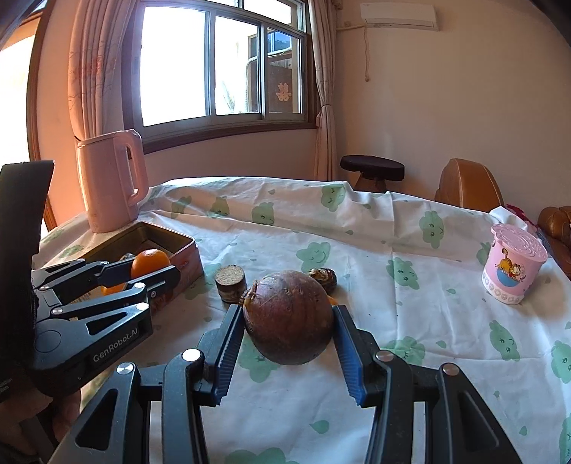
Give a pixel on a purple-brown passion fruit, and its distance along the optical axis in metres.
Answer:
[289, 316], 0.094 metres

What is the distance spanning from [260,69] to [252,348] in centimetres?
199.7

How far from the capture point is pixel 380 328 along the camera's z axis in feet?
0.656

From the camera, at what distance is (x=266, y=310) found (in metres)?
0.097

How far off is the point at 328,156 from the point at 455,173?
137.0cm

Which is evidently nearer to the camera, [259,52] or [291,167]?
[259,52]

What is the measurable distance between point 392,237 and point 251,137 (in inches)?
60.42

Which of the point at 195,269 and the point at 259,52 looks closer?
the point at 195,269

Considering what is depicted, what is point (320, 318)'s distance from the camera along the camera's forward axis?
0.098 metres

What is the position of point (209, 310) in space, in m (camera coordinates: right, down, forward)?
(-0.082, 0.083, 0.230)

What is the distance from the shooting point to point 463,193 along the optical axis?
90.9cm

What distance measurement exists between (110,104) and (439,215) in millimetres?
1306

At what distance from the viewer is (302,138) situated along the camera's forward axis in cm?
209.7

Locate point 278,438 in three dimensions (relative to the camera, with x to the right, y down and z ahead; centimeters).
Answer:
(-0.5, 14.1, 11.3)

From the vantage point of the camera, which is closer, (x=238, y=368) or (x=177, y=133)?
(x=238, y=368)

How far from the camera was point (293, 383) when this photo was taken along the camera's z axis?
15.6 centimetres

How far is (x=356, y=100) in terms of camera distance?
2.126 meters

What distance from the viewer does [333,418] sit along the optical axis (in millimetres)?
126
